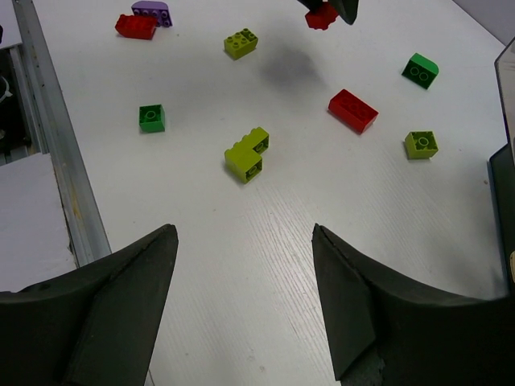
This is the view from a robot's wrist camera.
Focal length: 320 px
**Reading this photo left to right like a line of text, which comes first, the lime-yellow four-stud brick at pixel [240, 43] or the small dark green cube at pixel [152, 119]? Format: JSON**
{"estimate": "the small dark green cube"}

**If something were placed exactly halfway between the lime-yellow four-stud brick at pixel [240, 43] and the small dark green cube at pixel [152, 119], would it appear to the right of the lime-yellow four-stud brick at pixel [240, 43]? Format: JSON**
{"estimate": "no"}

